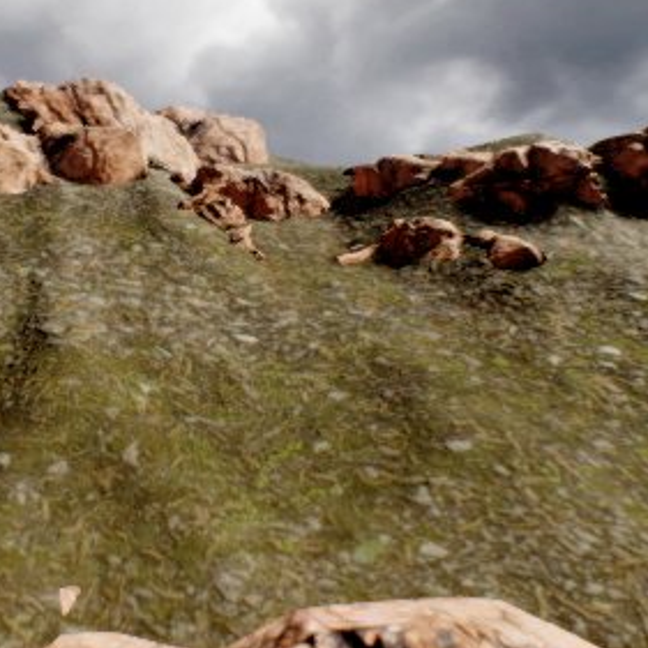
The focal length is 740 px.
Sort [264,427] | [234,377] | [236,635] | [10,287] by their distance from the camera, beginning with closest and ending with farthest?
1. [236,635]
2. [264,427]
3. [234,377]
4. [10,287]

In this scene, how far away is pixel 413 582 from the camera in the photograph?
95.9 ft

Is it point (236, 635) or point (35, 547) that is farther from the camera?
point (35, 547)

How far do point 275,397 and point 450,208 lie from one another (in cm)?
3013

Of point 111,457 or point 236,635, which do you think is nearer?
point 236,635

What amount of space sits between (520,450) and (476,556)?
742 cm

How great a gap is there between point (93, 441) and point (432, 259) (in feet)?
106

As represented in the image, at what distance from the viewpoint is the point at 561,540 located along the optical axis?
31550 millimetres

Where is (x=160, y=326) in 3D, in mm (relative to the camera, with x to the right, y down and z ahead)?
(-10251, 130, 45133)

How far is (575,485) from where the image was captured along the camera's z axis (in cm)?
3490

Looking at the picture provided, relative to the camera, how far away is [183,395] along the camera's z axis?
39094 millimetres

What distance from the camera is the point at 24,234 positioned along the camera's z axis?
53.5 meters

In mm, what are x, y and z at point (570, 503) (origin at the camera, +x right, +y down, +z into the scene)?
(9435, 6953, 33615)

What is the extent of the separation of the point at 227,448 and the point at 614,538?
15784 mm

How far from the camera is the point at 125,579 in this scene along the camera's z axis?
2769cm

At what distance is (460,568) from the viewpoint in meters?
29.9

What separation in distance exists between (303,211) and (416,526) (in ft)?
139

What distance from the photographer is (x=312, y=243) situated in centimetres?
6285

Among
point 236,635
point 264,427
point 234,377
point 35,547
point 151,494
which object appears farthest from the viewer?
point 234,377

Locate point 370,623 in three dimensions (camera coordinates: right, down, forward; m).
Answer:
(0.90, 7.31, 20.07)

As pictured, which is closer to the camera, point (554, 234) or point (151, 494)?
point (151, 494)

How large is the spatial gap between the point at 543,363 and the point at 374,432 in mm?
12640

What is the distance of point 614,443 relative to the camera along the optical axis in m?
38.9
